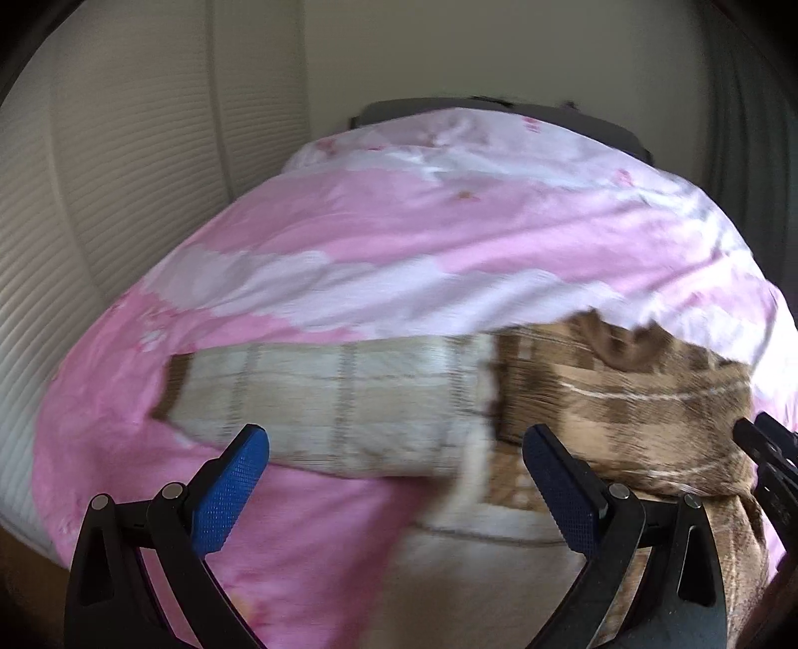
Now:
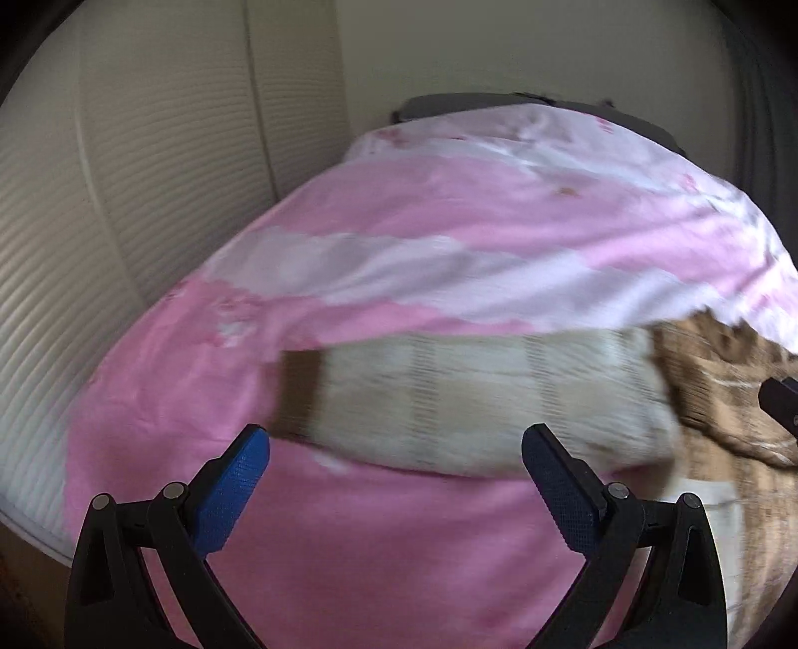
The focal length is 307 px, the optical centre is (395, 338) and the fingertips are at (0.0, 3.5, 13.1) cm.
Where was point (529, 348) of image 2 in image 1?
[343, 355]
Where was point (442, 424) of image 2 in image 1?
[245, 416]
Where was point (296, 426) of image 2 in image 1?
[164, 412]
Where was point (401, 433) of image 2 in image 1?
[218, 420]
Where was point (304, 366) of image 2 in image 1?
[177, 367]
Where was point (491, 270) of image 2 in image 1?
[337, 282]
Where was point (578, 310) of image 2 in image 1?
[414, 317]
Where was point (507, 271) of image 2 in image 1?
[352, 282]
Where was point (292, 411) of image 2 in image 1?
[166, 401]
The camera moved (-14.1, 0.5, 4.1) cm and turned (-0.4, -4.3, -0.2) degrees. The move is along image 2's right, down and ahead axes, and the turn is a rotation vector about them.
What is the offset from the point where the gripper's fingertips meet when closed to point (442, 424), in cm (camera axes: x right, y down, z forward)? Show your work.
Same point in image 1: (245, 416)
Lens distortion: too large to triangulate
Depth ~ 20.1 cm
Right of the camera ~ 3.2 cm
Down from the camera ~ 5.8 cm
From the fingertips = (right, down, depth) - fingertips = (3.2, 5.8, 20.1) - (0.0, 3.5, 13.1) = (3.2, 2.3, 7.0) cm
Between the fingers? no
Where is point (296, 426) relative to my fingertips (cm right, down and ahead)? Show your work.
Same point in image 1: (164, 412)
Lens distortion: too large to triangulate
Depth ~ 22.1 cm
Right of the camera ~ -7.6 cm
Down from the camera ~ 6.8 cm
From the fingertips = (right, down, depth) - fingertips = (-7.6, 6.8, 22.1) - (0.0, 3.5, 13.1) = (-7.6, 3.3, 9.0) cm
Between the fingers? no
